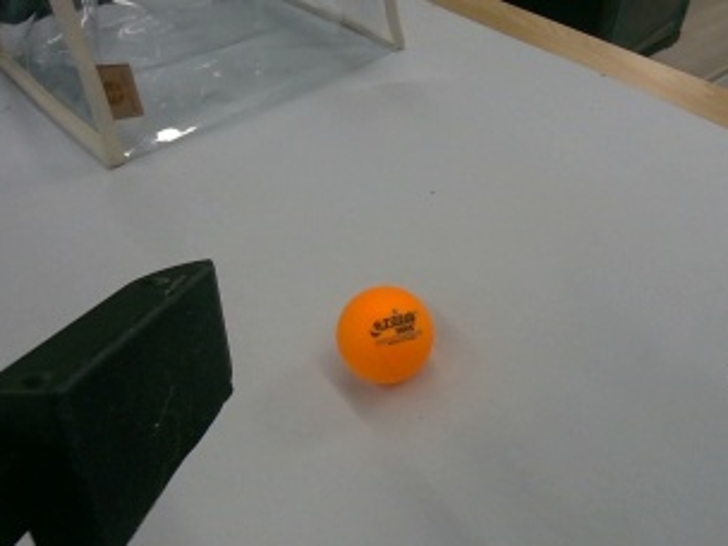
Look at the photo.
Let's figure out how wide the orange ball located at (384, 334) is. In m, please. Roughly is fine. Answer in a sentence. The orange ball located at (384, 334) measures 0.04 m across.
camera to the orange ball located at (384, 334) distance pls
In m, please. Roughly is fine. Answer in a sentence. The camera is separated from the orange ball located at (384, 334) by 0.20 m.
